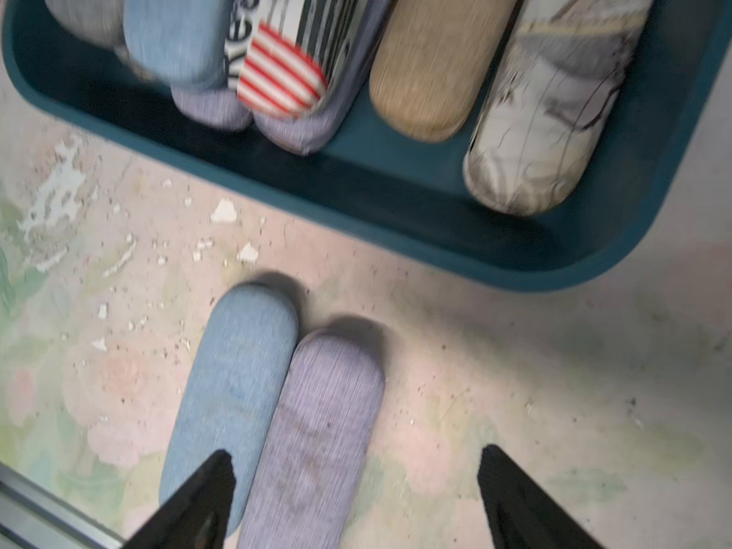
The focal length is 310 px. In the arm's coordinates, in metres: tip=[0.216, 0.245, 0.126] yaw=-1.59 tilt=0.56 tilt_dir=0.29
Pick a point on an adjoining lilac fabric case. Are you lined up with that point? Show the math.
Adjoining lilac fabric case: pixel (303, 136)
Where the gripper would land: (374, 384)
Error right in the image ≈ -0.044 m
Error up in the image ≈ 0.139 m
Image right, in the arm's axes = (cos(yaw), sin(yaw)) = (cos(-1.59), sin(-1.59)) = (-0.019, -1.000)
Image up, in the arm's axes = (-sin(yaw), cos(yaw)) = (1.000, -0.019)
Move = error right · image right + error up · image up = -0.044 · (-0.019, -1.000) + 0.139 · (1.000, -0.019) = (0.140, 0.041) m
Target = tip + move = (0.216, 0.245) + (0.140, 0.041) = (0.356, 0.286) m
Distance to move = √(0.140² + 0.041²) = 0.146 m
Lined up (within 0.02 m)? 0.146 ≥ 0.02, so no
